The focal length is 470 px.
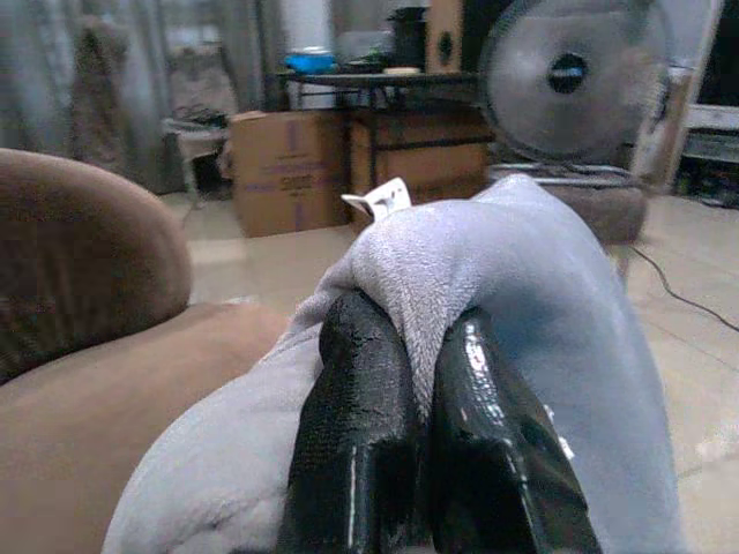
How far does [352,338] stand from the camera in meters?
0.070

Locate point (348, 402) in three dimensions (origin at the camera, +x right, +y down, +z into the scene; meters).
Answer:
(-0.003, 0.016, 0.061)

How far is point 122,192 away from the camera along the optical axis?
2.339ft

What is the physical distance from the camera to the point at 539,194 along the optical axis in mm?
169

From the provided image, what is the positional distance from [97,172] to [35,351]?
27.2 cm

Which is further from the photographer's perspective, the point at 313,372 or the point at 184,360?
the point at 184,360

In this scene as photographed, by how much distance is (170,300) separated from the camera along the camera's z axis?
758mm

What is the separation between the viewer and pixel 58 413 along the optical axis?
53.1cm

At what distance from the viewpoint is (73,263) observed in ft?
2.184

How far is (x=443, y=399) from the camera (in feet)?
0.207

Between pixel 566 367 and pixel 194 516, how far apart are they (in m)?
0.082

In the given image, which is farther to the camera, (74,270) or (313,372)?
(74,270)

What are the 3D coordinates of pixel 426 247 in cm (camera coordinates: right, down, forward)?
(0.9, -0.5, 8.3)

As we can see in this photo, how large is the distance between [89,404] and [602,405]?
1.925ft

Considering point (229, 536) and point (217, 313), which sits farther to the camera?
point (217, 313)

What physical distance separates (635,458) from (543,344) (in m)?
0.034

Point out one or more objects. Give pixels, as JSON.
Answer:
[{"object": "small white tag", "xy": [383, 196]}]

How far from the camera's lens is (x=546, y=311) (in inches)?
4.13
